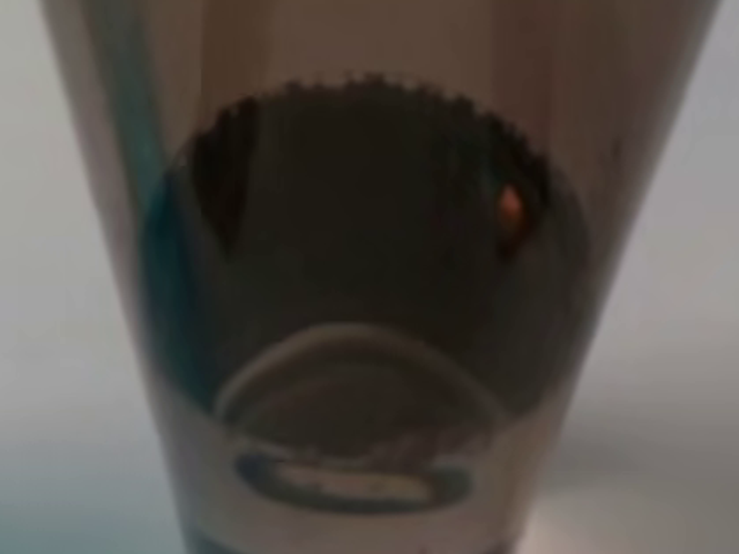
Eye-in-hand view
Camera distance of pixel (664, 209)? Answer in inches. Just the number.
11.2

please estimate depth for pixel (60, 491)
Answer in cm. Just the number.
22.2

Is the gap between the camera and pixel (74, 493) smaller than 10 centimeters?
No

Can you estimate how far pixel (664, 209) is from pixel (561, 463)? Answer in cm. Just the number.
8.4

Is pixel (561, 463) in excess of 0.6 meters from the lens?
No

